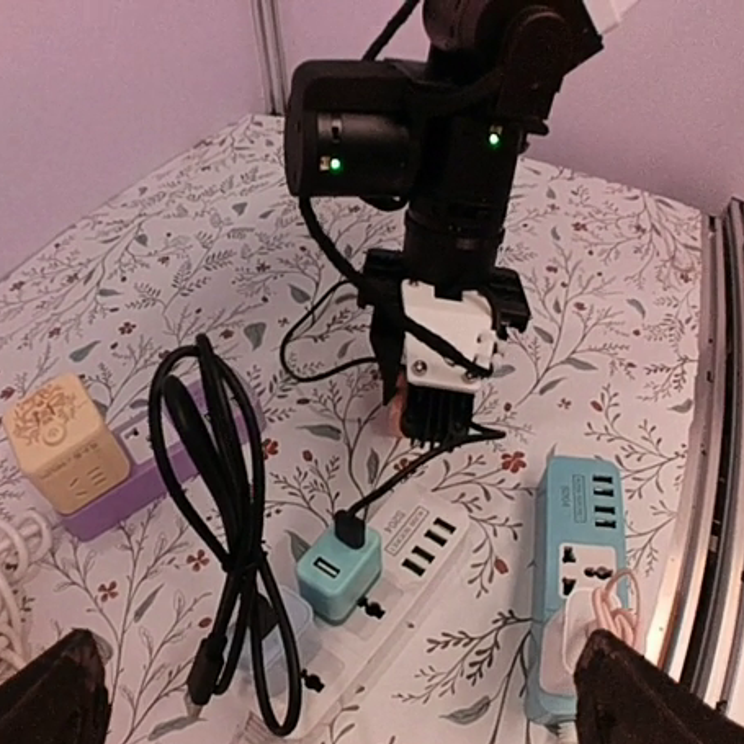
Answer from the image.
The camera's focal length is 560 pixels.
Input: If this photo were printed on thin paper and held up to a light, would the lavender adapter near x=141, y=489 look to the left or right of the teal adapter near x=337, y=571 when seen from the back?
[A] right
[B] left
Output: A
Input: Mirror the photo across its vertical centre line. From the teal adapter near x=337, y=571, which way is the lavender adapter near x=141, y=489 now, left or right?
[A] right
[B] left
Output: A
